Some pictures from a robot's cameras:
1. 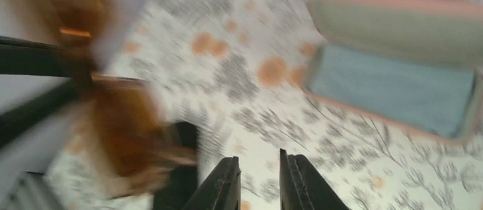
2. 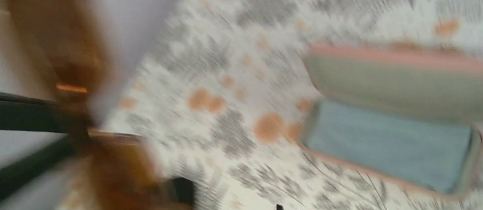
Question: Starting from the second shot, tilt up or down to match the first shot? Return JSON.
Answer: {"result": "down"}

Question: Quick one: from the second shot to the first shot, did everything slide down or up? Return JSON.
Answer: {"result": "up"}

